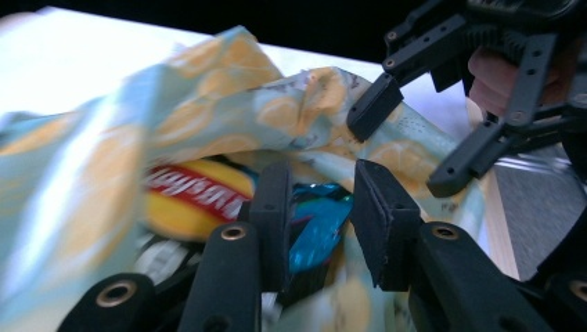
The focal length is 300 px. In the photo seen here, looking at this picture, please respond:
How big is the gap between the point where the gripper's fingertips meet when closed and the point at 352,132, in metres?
0.079

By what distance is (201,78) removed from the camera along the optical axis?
16.4cm

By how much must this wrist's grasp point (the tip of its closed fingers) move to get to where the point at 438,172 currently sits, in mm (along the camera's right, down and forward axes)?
(58, -5, 27)

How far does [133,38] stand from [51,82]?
100 millimetres

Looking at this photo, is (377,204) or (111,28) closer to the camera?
(377,204)

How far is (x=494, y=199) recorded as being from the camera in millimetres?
248

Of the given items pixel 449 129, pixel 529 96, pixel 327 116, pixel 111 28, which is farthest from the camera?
pixel 111 28

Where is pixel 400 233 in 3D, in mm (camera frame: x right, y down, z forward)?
(26, 17, 74)

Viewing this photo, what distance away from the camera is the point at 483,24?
16.4 cm

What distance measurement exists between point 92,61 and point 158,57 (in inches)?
2.55

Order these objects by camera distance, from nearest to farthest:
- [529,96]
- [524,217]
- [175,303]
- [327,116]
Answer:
[175,303] → [529,96] → [327,116] → [524,217]

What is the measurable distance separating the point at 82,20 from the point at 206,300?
1.427 feet

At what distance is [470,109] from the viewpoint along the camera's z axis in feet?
1.040

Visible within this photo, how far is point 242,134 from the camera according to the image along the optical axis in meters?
0.165

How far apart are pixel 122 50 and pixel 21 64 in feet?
0.300

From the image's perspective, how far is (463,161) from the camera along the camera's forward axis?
0.445 ft

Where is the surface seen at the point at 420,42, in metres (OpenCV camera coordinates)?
(0.074, -0.073, 0.175)

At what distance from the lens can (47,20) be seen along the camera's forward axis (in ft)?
1.148

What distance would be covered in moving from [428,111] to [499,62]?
0.114 m

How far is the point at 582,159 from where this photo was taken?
246mm

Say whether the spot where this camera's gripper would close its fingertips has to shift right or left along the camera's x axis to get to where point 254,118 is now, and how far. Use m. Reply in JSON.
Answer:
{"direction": "left", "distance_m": 0.031}

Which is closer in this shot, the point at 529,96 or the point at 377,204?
the point at 377,204

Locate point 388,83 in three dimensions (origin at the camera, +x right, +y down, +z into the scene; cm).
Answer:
(5.5, -4.8, 17.4)

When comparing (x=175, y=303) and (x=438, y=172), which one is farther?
(x=438, y=172)

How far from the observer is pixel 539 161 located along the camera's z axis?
1146 mm

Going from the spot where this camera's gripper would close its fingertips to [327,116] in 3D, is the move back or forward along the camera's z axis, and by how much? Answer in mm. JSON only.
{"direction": "forward", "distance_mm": 66}

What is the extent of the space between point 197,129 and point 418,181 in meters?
0.145
